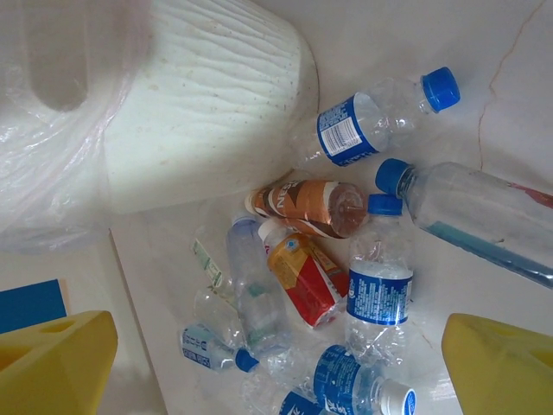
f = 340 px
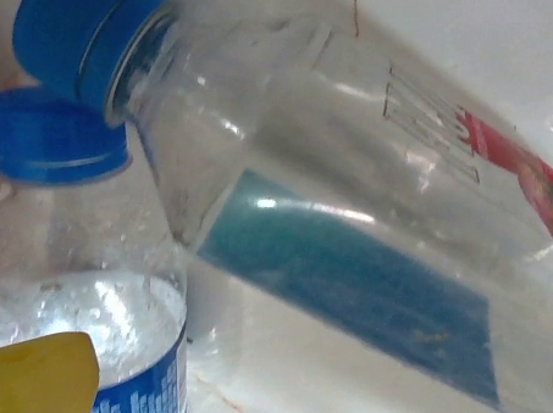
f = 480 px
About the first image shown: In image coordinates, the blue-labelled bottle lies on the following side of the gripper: right.
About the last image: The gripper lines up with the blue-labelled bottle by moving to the left.
